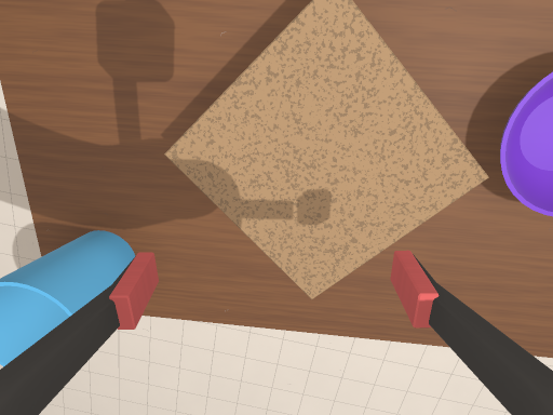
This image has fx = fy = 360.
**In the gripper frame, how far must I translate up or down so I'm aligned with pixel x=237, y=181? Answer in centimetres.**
up 0.6

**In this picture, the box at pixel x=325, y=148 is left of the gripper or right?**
right

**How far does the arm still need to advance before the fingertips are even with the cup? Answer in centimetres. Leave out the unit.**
7.5

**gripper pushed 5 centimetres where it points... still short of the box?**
Yes.

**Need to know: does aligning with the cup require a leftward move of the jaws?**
Yes.

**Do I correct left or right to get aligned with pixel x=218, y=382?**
left

